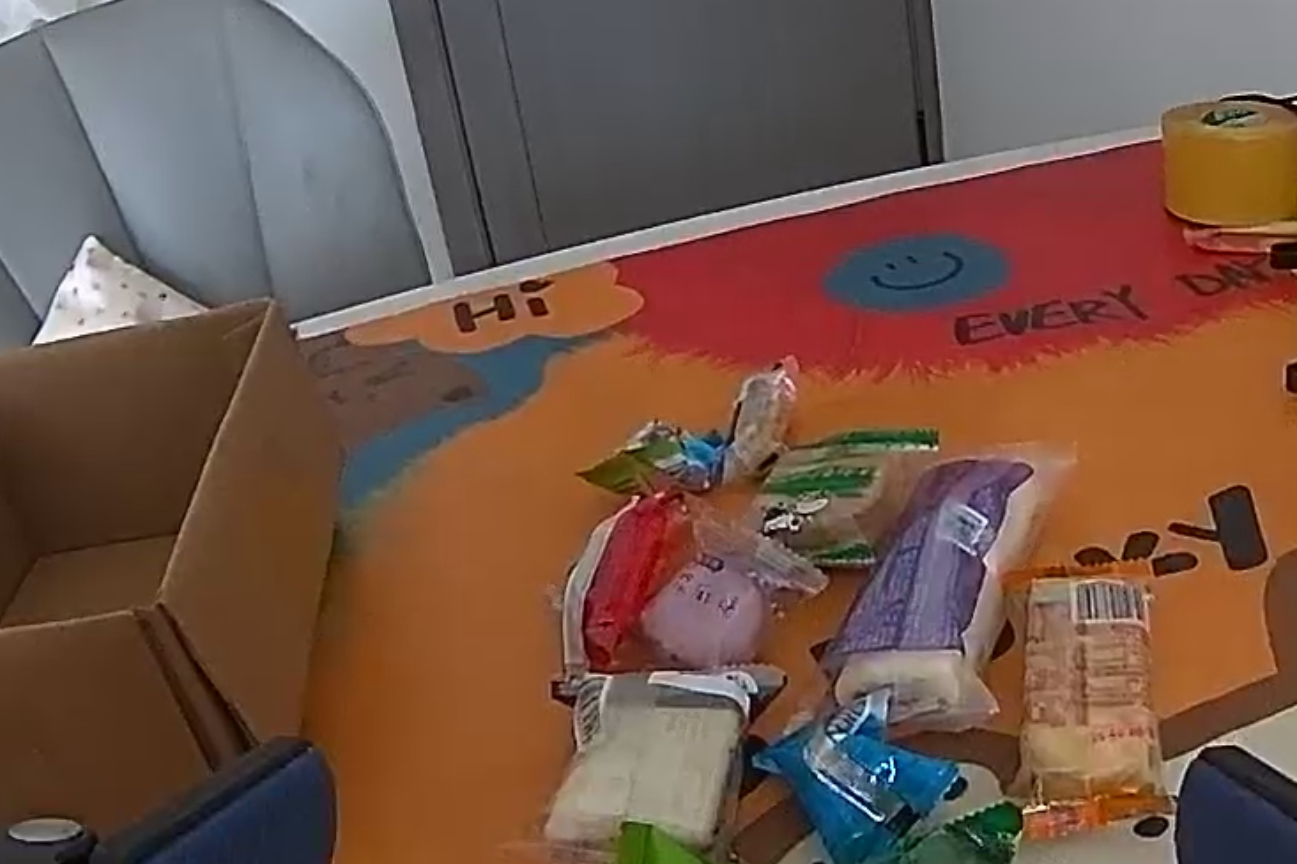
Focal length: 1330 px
**Question:** Would you need to add to the orange-wrapped snack's x-coordinate to reach the centre's x?
1. no
2. yes
**Answer:** 1

**Question:** After flipping this image so left swaps with right, is the orange-wrapped snack on the right or left?
1. left
2. right
**Answer:** 1

**Question:** Sharing only one half of the picture, right or left, which half would mostly show the cardboard box @ (94,693)?
1. left
2. right
**Answer:** 1

